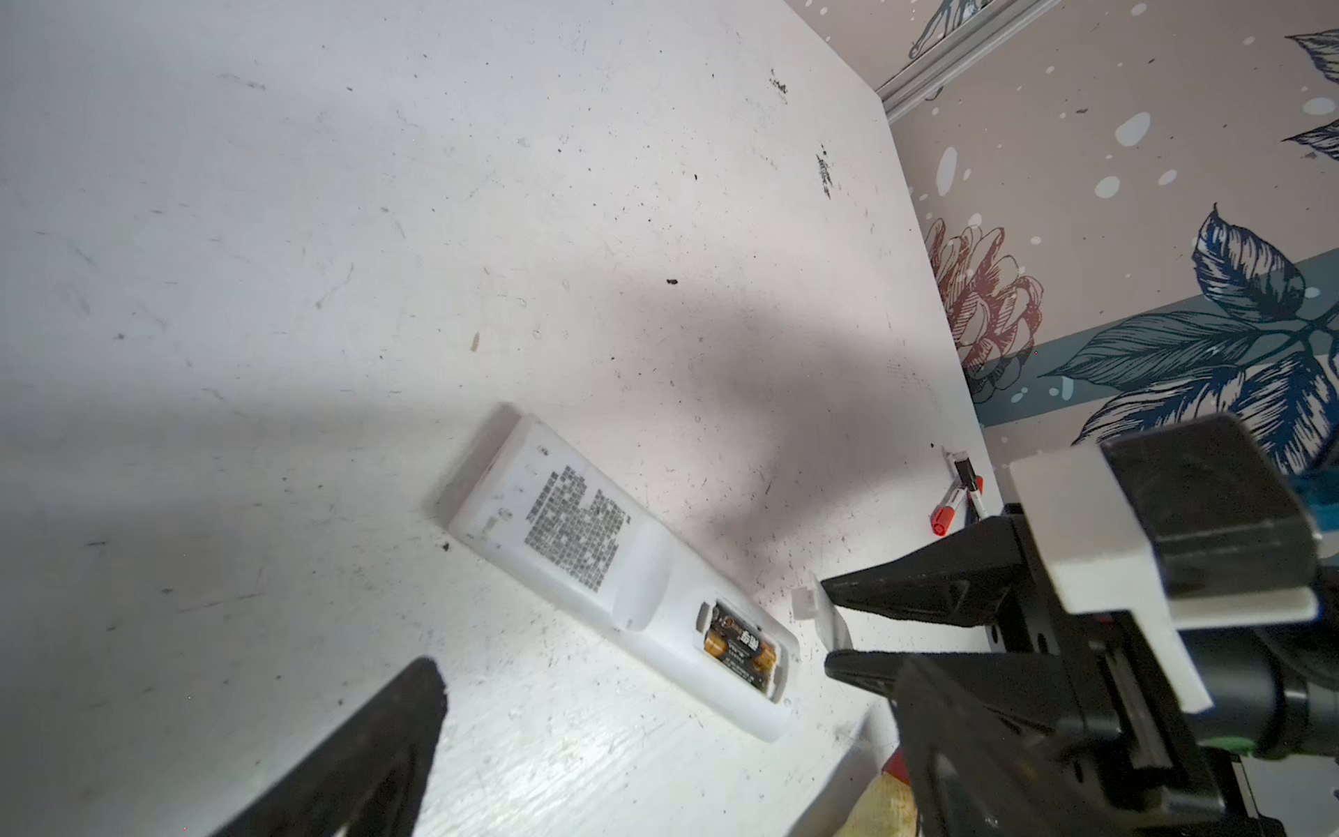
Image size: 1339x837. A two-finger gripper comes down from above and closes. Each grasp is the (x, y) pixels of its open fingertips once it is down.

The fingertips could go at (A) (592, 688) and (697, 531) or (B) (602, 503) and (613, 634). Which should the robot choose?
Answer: A

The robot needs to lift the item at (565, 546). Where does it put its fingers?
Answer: [[615, 685], [676, 523]]

